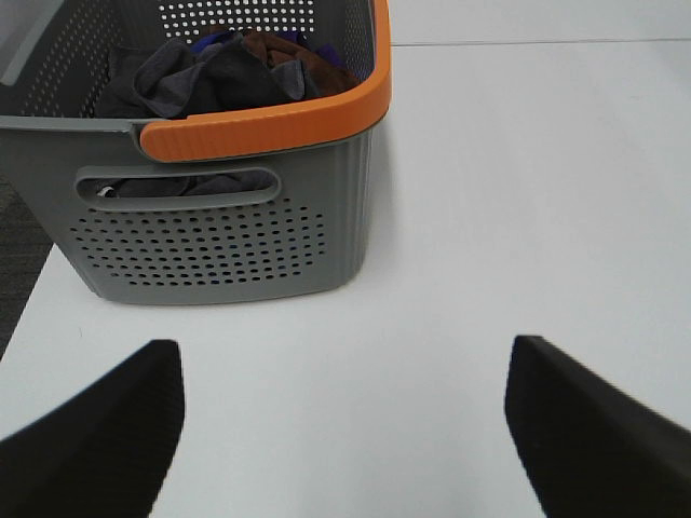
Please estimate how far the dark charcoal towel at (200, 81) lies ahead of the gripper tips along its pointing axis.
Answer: 0.314 meters
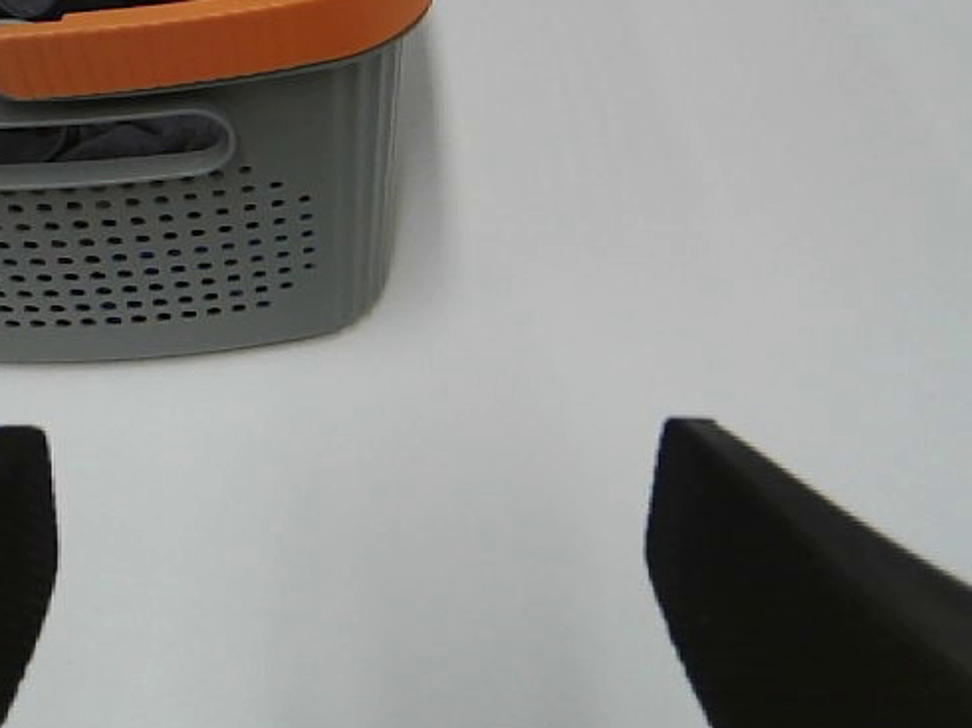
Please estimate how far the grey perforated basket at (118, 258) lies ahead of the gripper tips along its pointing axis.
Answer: 0.244 meters
